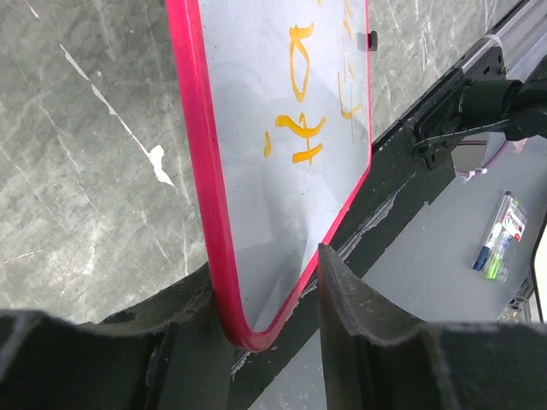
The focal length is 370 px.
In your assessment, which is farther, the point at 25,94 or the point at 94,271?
the point at 94,271

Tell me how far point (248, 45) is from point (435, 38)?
1.333ft

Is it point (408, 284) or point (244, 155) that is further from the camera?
point (408, 284)

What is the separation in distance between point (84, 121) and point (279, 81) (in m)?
0.180

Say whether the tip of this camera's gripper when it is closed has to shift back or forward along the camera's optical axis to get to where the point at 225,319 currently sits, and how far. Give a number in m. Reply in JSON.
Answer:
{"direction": "back", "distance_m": 0.046}

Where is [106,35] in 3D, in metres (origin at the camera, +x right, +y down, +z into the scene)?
(-0.109, -0.111, 0.248)

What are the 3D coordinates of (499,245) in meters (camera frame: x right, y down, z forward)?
(0.386, 0.069, 0.602)

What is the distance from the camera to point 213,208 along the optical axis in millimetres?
94

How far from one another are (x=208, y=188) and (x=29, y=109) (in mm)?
203

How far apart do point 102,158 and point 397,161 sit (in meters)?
0.312

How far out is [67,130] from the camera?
24.7cm

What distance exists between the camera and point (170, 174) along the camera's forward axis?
0.290 m

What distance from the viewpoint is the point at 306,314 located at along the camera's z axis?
394 mm

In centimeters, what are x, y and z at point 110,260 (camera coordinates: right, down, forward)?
(-12.0, 4.2, 27.9)

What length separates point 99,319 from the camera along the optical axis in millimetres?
284

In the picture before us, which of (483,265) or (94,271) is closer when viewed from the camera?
(94,271)

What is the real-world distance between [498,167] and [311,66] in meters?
0.532

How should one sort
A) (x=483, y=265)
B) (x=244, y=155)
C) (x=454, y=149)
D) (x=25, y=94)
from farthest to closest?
(x=483, y=265) → (x=454, y=149) → (x=25, y=94) → (x=244, y=155)

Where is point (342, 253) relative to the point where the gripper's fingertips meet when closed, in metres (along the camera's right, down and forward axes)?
(0.073, 0.035, 0.254)

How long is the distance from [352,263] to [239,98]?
34.4 centimetres

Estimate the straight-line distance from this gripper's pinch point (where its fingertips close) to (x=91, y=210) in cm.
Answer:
17.5

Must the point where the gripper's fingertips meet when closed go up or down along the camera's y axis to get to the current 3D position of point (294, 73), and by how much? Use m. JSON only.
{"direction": "up", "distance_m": 0.067}

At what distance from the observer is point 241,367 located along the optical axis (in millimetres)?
360

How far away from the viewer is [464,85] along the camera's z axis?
45.1 centimetres

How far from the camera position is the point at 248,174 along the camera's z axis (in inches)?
4.21

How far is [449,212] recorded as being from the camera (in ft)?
1.676

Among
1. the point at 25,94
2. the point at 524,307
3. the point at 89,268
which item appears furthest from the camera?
the point at 524,307
